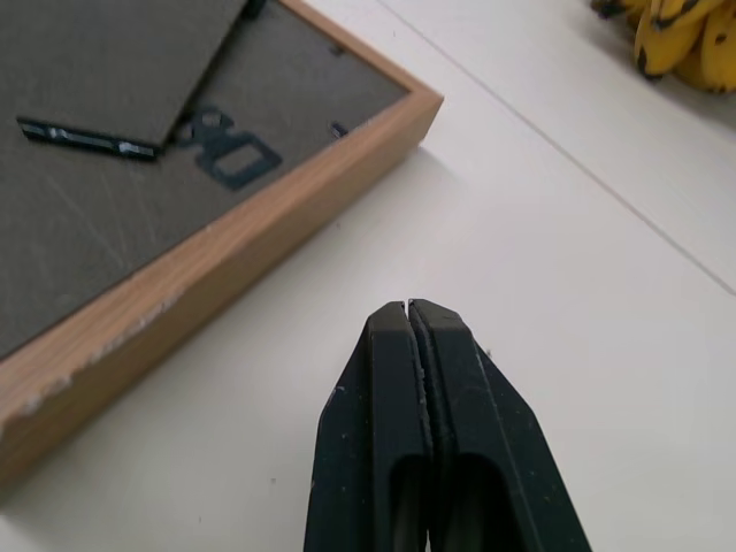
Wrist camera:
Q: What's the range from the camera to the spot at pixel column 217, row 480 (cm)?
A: 10.0 cm
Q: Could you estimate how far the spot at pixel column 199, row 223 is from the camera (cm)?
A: 11.1 cm
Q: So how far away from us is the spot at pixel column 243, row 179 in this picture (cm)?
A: 11.8 cm
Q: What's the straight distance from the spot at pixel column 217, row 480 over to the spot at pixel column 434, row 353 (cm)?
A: 6.2 cm
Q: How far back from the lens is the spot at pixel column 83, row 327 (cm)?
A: 8.8 cm
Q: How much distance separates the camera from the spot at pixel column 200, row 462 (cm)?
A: 10.1 cm
